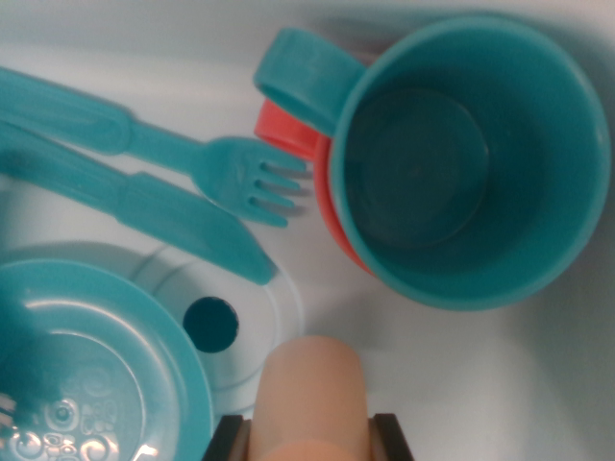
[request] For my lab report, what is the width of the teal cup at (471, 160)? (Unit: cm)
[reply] About 5.6 cm.
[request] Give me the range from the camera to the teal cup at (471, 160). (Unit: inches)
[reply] About 6.3 in.
